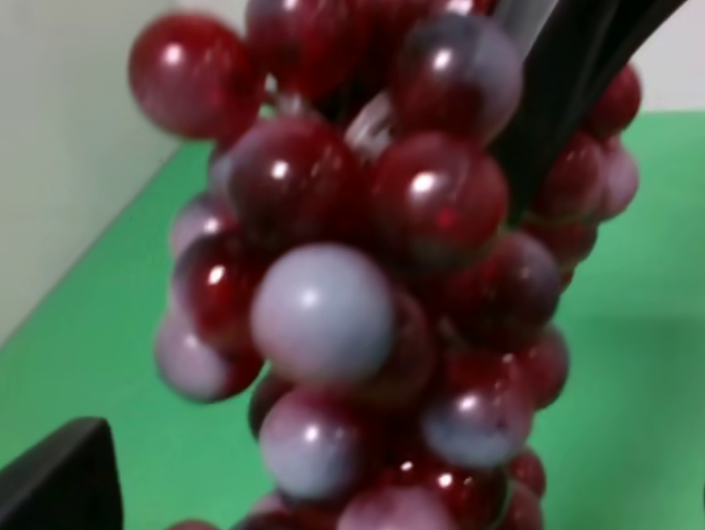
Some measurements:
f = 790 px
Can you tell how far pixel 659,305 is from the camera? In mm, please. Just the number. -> 383
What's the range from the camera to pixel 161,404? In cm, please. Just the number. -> 37.0
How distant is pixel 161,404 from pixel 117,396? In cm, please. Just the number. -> 2.3
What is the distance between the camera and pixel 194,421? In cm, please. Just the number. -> 35.8
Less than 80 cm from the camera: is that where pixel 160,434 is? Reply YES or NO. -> YES.
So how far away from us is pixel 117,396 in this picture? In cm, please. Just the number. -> 37.7
